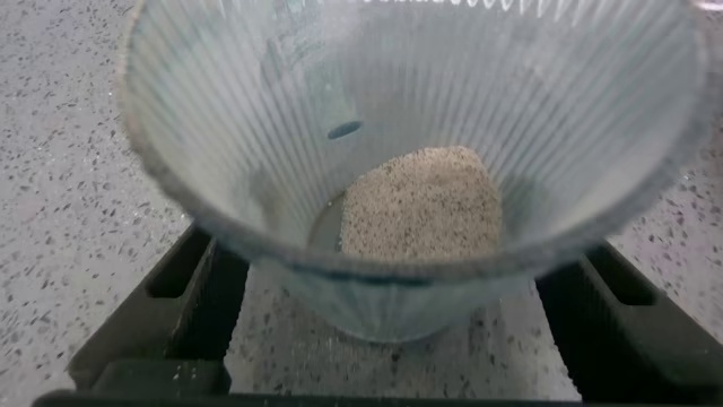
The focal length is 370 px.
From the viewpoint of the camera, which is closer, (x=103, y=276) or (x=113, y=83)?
(x=103, y=276)

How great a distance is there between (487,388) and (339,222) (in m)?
0.08

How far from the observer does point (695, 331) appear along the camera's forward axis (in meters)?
0.07

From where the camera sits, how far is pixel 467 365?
0.419 feet

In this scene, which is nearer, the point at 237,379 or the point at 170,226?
the point at 237,379

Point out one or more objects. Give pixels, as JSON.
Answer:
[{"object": "cup", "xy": [418, 68]}, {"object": "glass", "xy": [389, 328]}]

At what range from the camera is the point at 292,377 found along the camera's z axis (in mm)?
130

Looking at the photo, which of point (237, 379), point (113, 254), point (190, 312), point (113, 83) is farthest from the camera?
point (113, 83)

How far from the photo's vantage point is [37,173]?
18.0 centimetres

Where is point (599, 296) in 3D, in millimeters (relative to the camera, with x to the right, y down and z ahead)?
(53, 20, 78)

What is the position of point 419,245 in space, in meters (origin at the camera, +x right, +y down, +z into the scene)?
(0.026, 0.017, 0.144)

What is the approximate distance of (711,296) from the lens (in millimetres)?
133

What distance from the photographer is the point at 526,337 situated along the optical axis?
0.429ft

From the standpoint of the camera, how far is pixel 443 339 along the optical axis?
132 mm

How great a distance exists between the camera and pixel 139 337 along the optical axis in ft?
0.22

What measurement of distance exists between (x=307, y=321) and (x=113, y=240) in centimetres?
9.6

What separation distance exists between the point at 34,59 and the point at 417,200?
0.815ft

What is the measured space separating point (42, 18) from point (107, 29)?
5.2 cm
